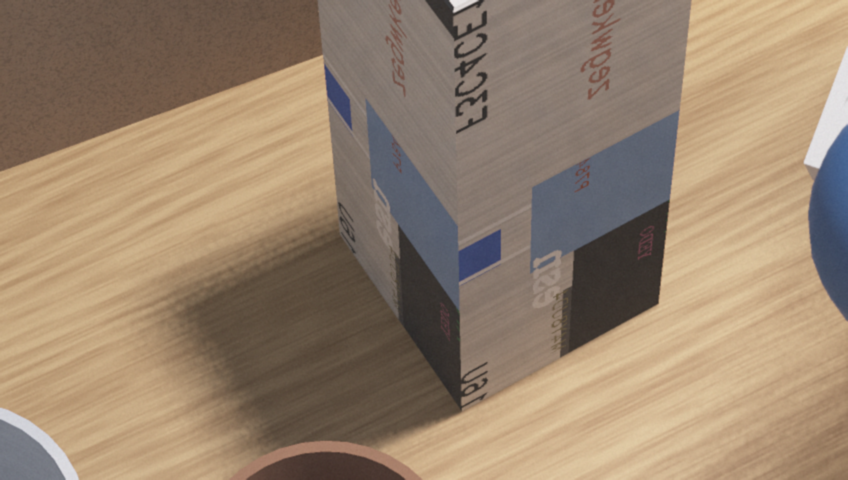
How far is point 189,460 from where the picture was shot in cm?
76.7

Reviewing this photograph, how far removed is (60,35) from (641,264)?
185 mm

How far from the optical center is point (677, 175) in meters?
0.815

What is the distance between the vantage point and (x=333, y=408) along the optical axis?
775 mm

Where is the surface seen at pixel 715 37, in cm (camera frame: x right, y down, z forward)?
(9.4, -6.5, 84.2)

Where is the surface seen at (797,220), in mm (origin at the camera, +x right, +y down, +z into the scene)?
(115, -6, 805)

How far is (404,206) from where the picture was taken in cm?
72.2

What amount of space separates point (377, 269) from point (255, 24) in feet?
0.295

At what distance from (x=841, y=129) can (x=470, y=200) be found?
0.923 feet

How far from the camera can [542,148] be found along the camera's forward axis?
26.62 inches

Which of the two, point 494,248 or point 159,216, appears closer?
point 494,248

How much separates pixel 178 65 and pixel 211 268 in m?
0.065

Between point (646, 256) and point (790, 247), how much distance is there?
0.062 metres

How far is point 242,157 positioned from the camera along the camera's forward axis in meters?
0.822

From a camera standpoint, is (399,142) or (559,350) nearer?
(399,142)

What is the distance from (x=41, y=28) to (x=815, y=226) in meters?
0.427

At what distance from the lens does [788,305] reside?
0.790 m

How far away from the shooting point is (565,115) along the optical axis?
0.669m

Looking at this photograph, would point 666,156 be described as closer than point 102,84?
Yes

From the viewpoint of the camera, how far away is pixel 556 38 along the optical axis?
0.637m

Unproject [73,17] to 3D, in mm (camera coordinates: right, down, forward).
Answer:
(-103, -66, 773)
